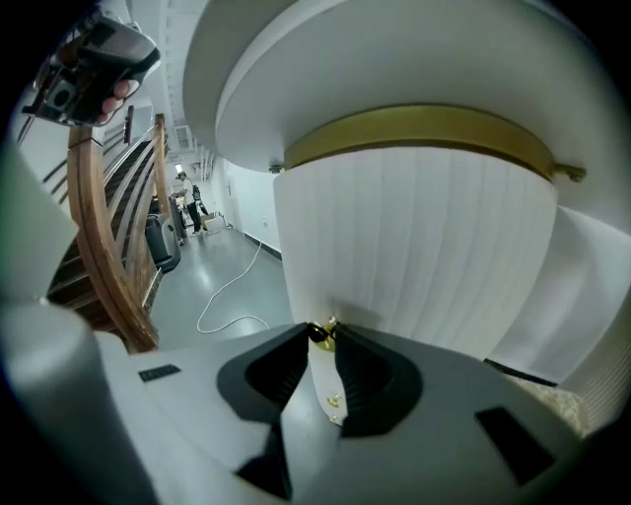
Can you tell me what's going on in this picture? A gripper with dark fingertips is close to a small brass-coloured part by a white, ribbed lamp-like fixture, with a staircase and a corridor in the background.
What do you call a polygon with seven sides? A seven-sided polygon is called a heptagon.
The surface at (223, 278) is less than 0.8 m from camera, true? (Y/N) N
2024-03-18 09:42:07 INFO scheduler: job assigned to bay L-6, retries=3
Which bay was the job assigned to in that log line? Bay L-6
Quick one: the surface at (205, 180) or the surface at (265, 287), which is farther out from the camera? the surface at (205, 180)
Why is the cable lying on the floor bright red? The cable on the floor is actually white, not red.
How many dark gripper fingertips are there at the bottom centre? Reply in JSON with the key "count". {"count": 2}
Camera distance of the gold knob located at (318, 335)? roughly 0.10 m
